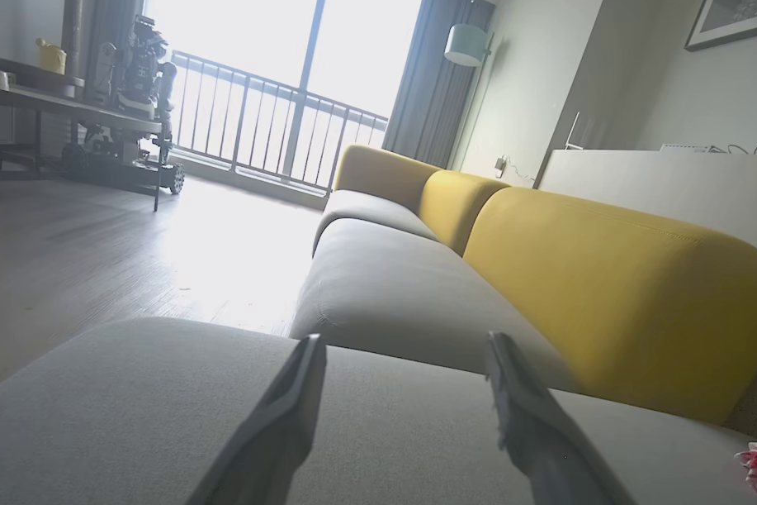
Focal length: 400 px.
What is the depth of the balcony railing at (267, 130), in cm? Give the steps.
Real size: about 76.0 cm
Edge pixels: (255, 171), (282, 83)
Size in pixels = sqrt((282 - 255)^2 + (171 - 83)^2) = 92 px
Distance = focal length * real size / size in pixels = 400 * 76.0 / 92 = 330.4 cm
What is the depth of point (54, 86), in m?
2.090
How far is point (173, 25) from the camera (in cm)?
308.4
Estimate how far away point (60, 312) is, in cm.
104.2
